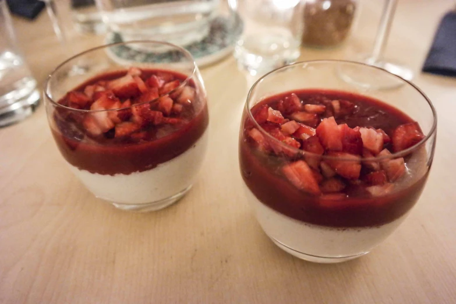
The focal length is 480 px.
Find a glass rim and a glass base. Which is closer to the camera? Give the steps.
Glass rim: pixel (332, 157), depth: about 18.7 cm
Glass base: pixel (314, 257), depth: about 22.8 cm
Comparison: 18.7 < 22.8
Answer: glass rim
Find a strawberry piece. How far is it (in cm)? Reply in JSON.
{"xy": [301, 177], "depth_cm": 19.5}
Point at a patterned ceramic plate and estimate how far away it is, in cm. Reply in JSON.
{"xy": [197, 49], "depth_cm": 42.9}
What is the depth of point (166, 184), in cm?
25.7
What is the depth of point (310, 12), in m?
0.427
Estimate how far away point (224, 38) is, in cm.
44.8
